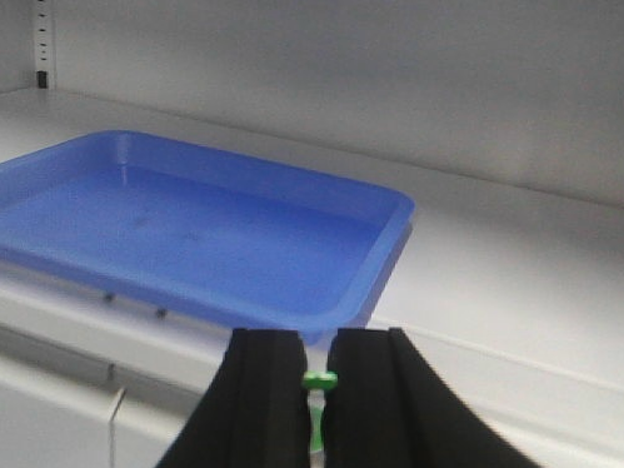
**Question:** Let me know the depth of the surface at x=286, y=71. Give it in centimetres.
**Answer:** Around 75.2 cm.

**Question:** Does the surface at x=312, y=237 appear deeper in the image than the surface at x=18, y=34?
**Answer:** no

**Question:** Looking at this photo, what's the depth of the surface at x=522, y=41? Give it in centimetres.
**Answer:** I'd estimate 65.2 cm.

